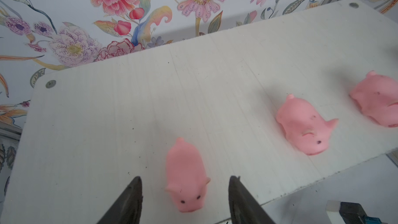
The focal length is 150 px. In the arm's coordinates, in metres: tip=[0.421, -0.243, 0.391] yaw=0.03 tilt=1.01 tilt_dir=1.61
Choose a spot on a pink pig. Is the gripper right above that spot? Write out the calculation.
Pink pig: at (184, 161)
Spot straight below the gripper: (184, 187)
Gap right in the picture ≈ 0.000 m
Gap up in the picture ≈ 0.015 m
Picture right, in the arm's axes = (cos(yaw), sin(yaw)) = (cos(0.03), sin(0.03)) = (1.000, 0.030)
Picture up, in the arm's axes = (-sin(yaw), cos(yaw)) = (-0.030, 1.000)
Move = gap right · picture right + gap up · picture up = 0.000 · (1.000, 0.030) + 0.015 · (-0.030, 1.000) = (0.000, 0.015) m
Target = tip + move = (0.421, -0.243) + (0.000, 0.015) = (0.421, -0.228) m
Length of the move = √(0.000² + 0.015²) = 0.015 m
Lined up (within 0.02 m)? 0.015 < 0.02, so yes
